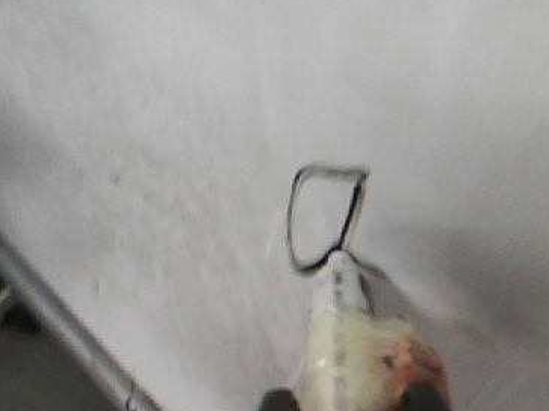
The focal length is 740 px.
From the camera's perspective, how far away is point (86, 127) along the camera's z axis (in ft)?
0.85

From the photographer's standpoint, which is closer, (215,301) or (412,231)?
(412,231)

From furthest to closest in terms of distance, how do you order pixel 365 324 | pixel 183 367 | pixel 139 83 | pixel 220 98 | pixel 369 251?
pixel 183 367, pixel 139 83, pixel 220 98, pixel 369 251, pixel 365 324

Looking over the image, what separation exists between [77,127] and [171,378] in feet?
0.31

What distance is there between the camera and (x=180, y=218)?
237mm

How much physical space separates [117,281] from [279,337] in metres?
0.08

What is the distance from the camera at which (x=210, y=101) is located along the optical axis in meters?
0.21

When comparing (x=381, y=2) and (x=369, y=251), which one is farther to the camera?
(x=369, y=251)

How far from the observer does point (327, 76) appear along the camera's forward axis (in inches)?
7.12

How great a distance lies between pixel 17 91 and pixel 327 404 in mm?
221

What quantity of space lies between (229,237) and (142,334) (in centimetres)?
7.2

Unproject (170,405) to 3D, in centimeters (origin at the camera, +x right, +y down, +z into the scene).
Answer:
(-3.8, 7.4, 27.5)

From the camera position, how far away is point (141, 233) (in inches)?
10.06

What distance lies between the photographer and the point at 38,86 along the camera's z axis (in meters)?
0.28

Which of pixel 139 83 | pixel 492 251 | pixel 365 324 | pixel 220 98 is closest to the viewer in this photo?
pixel 365 324

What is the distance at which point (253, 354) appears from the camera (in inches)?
9.07

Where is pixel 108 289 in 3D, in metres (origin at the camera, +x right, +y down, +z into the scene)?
(-0.062, 0.031, 0.282)

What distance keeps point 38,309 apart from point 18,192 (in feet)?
0.16

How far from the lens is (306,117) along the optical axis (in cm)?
18.9

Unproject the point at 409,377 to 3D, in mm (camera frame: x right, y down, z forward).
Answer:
(23, 29, 123)

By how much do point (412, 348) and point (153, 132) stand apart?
130 millimetres

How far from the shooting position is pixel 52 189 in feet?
0.95

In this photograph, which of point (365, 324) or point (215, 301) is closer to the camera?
point (365, 324)
